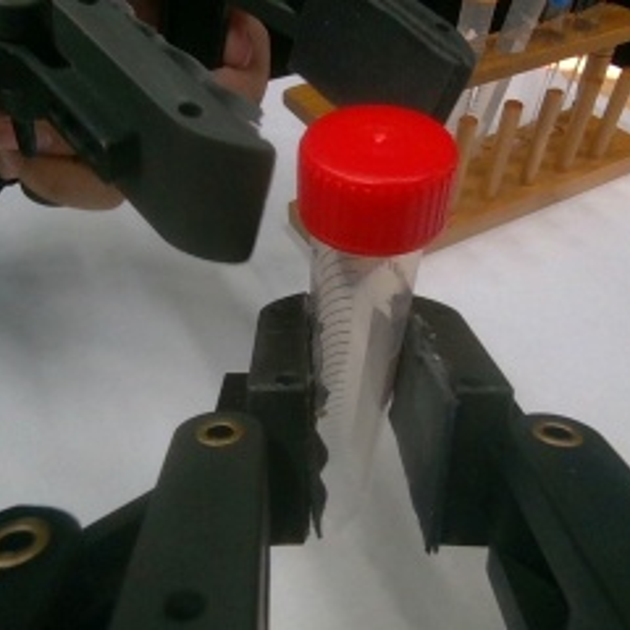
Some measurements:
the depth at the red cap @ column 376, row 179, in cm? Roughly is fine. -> ~6 centimeters
